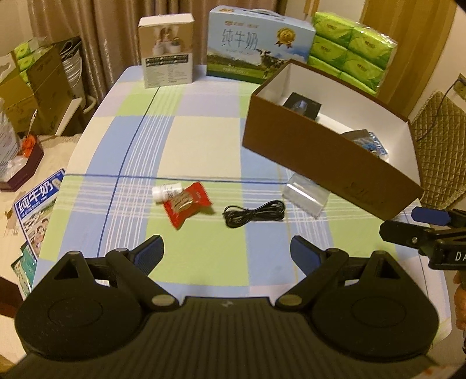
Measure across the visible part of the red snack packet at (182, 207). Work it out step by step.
Actual span: about 6.6 cm
Edges: (169, 217), (206, 193)
Apparent span = sqrt((206 - 169)^2 + (217 - 193)^2) = 44 px
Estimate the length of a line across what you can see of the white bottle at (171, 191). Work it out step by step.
Actual span: about 4.8 cm
Edges: (152, 195), (182, 189)
Apparent span = sqrt((182 - 152)^2 + (195 - 189)^2) = 31 px
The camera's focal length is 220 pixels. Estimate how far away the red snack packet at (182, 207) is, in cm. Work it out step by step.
Depth = focal length * actual span / apparent span = 220 * 6.6 / 44 = 33.0 cm
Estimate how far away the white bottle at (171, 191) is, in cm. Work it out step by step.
Depth = focal length * actual span / apparent span = 220 * 4.8 / 31 = 34.1 cm
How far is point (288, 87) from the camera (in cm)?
51.3
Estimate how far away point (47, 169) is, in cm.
65.9
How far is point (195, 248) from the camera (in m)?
0.30
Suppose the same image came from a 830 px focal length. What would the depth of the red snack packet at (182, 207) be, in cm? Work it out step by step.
Depth = focal length * actual span / apparent span = 830 * 6.6 / 44 = 124.5 cm
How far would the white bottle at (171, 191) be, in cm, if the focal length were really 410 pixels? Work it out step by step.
Depth = focal length * actual span / apparent span = 410 * 4.8 / 31 = 63.5 cm
